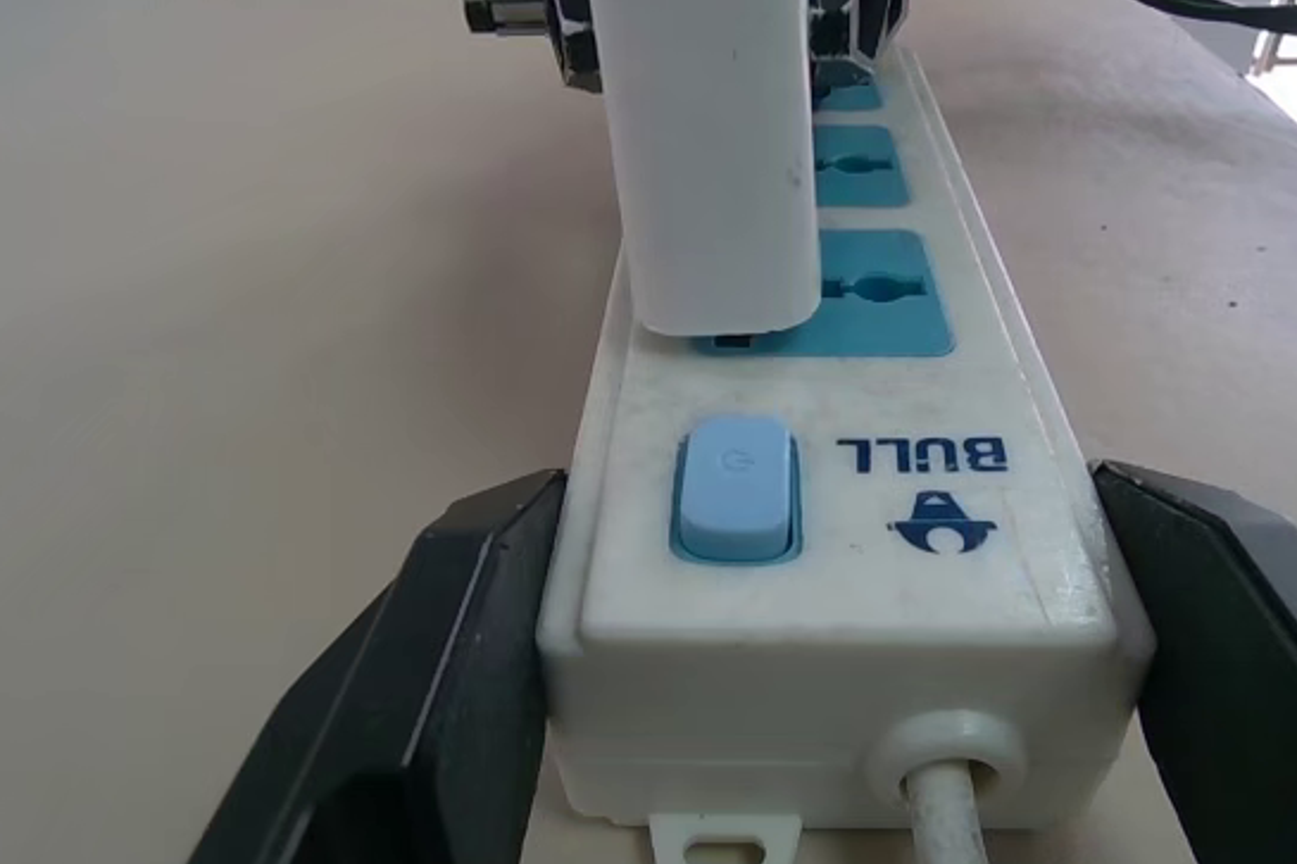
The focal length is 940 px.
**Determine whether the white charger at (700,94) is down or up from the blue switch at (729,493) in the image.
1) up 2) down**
1)

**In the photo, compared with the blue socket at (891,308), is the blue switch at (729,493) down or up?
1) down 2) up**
1)

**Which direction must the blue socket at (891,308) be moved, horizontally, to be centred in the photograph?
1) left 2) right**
1)

